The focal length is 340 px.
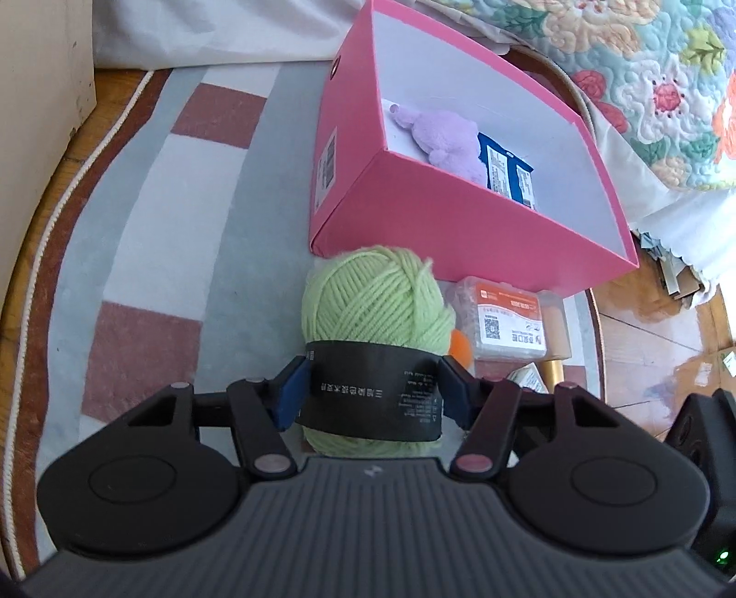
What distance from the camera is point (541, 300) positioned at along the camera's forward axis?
0.286 m

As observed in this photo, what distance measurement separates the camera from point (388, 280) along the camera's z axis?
14.8 centimetres

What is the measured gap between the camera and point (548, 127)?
0.344m

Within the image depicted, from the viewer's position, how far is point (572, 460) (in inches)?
2.16

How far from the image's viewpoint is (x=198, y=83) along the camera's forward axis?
0.770ft

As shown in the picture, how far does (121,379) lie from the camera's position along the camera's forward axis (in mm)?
144

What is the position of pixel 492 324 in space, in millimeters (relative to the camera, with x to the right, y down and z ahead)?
(89, 28, 238)

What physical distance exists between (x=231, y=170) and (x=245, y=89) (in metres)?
0.097

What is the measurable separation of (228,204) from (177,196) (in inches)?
1.43

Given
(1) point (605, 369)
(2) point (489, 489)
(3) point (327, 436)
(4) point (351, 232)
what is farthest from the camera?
(1) point (605, 369)

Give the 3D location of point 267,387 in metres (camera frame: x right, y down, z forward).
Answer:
(-0.033, 0.033, 0.102)

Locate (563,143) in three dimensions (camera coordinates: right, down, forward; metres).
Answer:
(0.234, -0.171, 0.345)

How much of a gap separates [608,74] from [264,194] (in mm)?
393

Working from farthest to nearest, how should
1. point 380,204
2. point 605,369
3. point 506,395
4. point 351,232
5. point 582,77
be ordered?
point 605,369
point 582,77
point 351,232
point 380,204
point 506,395

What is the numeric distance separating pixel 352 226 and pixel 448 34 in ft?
0.712

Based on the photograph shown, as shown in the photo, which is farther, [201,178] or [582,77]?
[582,77]

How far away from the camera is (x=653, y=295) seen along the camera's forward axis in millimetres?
584

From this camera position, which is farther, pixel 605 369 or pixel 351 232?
pixel 605 369

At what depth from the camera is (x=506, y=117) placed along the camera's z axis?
1.109 ft

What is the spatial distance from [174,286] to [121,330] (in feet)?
0.137

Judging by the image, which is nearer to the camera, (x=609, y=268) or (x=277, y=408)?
(x=277, y=408)

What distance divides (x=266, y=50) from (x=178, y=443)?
32.4 cm

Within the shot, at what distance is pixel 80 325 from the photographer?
0.141 m
